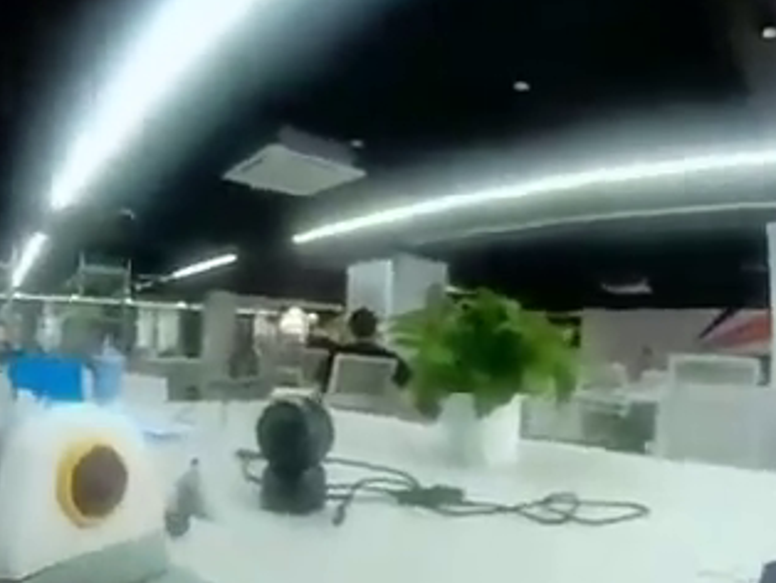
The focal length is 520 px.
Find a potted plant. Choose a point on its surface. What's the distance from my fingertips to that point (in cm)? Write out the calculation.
Where the fingertips would meet: at (396, 581), depth ≈ 12.8 cm
Potted plant: at (480, 352), depth ≈ 84.7 cm
Ahead = object depth − fingertip depth = 84.7 − 12.8 = 71.9 cm
Right of the fingertips ≈ 20.0 cm
Down from the fingertips ≈ -8.2 cm
Straight-line distance = √(ahead² + right² + down²) = √(71.9² + 20.0² + (-8.2)²) = 75.1 cm
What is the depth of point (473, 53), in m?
2.392
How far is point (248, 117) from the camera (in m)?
3.207
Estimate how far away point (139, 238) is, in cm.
509.3
